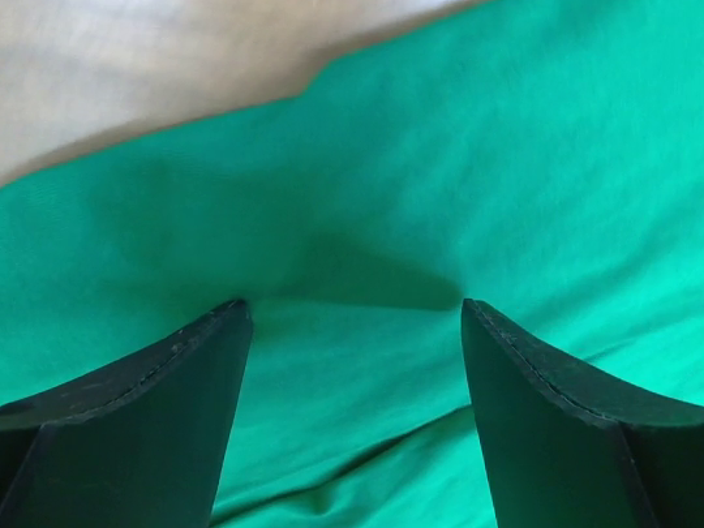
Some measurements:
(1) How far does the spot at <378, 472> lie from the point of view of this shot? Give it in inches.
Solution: Roughly 8.0 inches from the viewpoint.
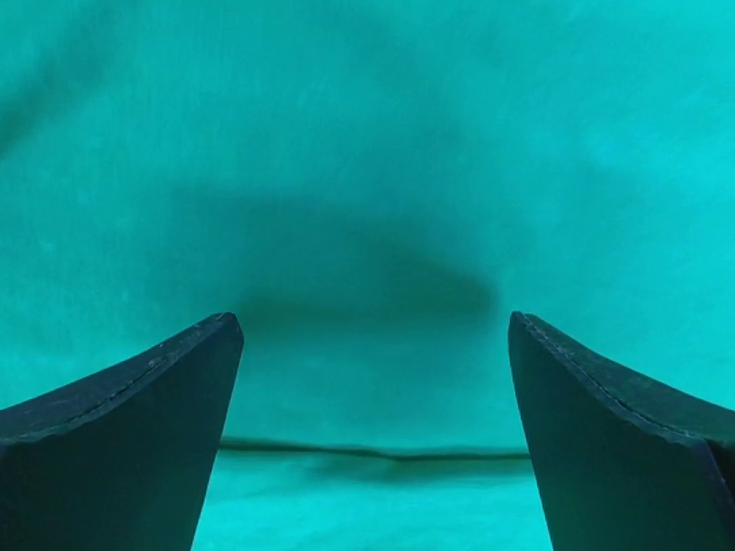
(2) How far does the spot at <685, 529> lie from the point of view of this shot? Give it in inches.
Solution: Roughly 2.5 inches from the viewpoint.
